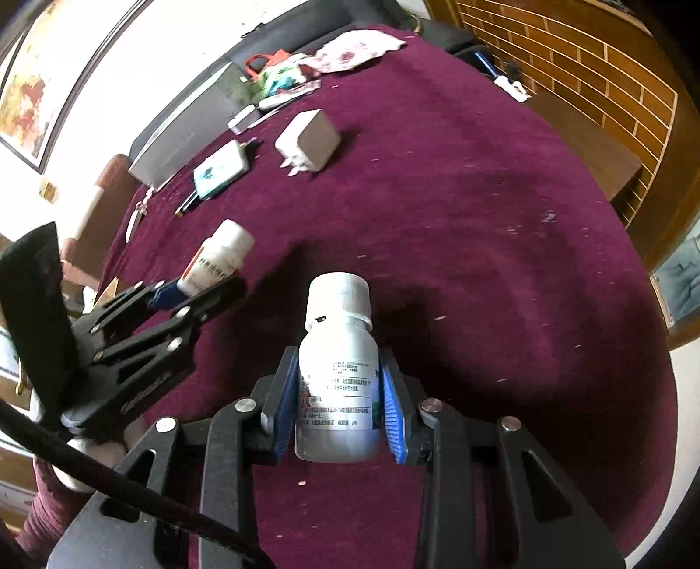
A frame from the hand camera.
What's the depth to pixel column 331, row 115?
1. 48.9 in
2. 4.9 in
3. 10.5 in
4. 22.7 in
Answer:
3. 10.5 in
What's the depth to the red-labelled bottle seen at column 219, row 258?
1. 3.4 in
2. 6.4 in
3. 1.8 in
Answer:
2. 6.4 in
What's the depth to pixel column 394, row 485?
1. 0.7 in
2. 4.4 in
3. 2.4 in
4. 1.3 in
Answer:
2. 4.4 in
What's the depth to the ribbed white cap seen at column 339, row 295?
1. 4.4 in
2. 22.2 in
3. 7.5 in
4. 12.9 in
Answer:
1. 4.4 in
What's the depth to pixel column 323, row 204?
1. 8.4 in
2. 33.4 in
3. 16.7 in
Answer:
1. 8.4 in
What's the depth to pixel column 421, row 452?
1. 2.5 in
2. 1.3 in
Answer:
1. 2.5 in
